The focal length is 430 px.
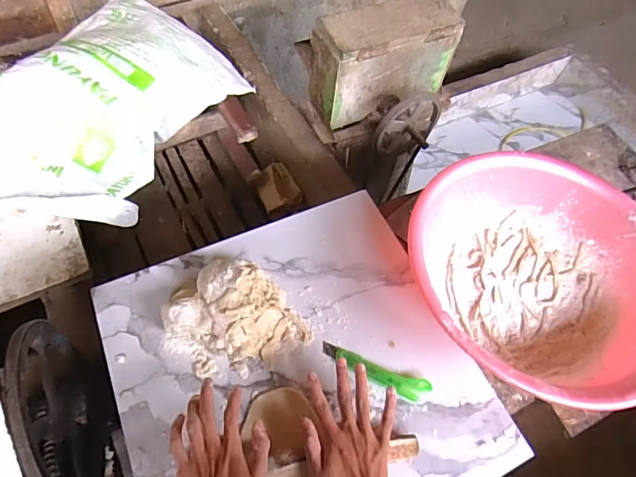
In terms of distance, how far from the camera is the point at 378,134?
1038mm

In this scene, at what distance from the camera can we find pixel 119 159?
988 mm

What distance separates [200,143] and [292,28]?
2.182 ft

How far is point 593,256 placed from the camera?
0.74 metres

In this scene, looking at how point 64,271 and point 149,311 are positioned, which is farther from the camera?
point 64,271

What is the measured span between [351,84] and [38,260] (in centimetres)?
77.1

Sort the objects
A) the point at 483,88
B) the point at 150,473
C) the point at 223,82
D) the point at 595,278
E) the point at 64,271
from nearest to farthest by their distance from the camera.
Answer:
the point at 150,473
the point at 595,278
the point at 64,271
the point at 223,82
the point at 483,88

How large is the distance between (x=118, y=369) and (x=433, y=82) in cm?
99.0

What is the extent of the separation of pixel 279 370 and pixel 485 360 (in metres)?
0.28

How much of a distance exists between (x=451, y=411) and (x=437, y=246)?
0.27 meters

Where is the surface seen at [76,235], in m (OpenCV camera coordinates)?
(-0.523, -0.007, 0.947)

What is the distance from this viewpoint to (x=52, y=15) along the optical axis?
124.4 centimetres

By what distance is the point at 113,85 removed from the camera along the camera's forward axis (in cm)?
94.1

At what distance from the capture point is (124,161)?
98.9 centimetres

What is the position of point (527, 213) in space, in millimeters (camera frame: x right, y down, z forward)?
(387, -46, 788)

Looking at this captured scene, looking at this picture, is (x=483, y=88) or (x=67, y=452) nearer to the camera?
(x=67, y=452)

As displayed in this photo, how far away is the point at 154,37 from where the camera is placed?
101.6 centimetres

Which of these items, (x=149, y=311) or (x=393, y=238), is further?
(x=393, y=238)

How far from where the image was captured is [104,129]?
970 millimetres

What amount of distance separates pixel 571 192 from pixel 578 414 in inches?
14.23

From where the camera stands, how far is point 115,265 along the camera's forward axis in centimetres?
109.3

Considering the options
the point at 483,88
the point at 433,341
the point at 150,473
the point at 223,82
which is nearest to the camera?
the point at 150,473

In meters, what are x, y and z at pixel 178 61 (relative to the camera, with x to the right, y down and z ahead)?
(-0.331, -0.422, 1.023)
